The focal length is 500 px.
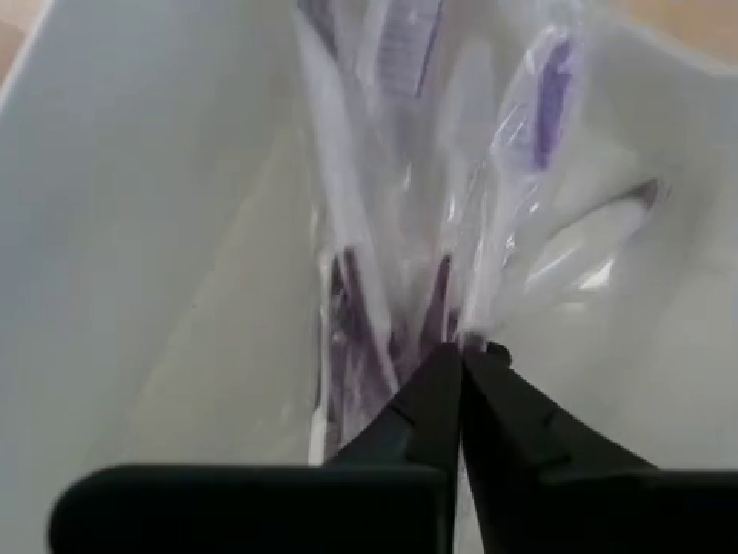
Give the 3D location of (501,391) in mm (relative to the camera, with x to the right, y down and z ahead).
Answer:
(21, 18, 78)

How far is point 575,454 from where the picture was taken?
5.8 centimetres

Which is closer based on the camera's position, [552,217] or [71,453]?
[552,217]

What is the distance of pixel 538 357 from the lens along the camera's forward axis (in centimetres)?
14.6

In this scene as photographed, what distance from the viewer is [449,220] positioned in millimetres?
137

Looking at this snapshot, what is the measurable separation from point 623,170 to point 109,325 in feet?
0.532

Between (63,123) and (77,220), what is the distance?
0.096ft

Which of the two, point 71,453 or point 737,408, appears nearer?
point 737,408

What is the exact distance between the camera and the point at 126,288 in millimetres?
158

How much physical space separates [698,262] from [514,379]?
9.4 cm

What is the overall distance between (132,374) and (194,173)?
0.212 feet

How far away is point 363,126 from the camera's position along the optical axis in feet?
0.469

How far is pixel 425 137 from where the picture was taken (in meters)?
0.140

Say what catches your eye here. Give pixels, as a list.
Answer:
- clear wrapper (457, 314)

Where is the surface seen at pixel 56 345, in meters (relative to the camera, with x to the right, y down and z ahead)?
(-0.096, 0.021, 0.161)

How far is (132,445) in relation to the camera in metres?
0.162

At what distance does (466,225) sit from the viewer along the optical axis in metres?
0.136
